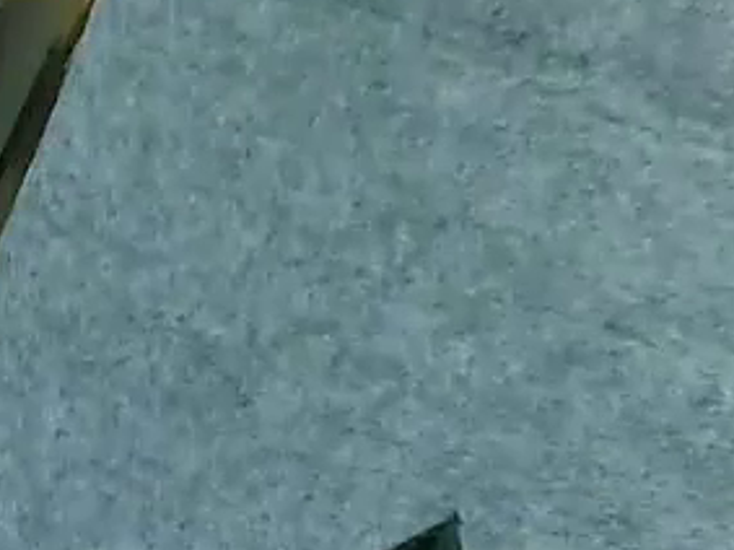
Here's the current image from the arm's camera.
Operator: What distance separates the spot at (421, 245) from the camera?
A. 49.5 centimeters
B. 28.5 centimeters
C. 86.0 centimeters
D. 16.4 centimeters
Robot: B
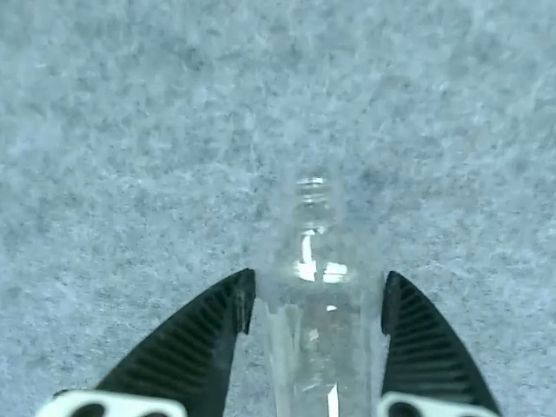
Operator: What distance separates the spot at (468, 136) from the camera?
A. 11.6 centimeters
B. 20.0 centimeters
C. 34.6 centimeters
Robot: A
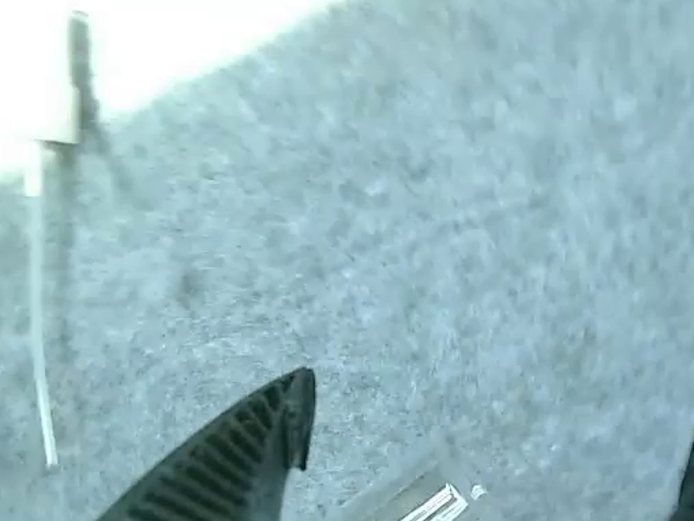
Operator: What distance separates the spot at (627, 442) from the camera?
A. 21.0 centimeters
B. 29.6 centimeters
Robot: A
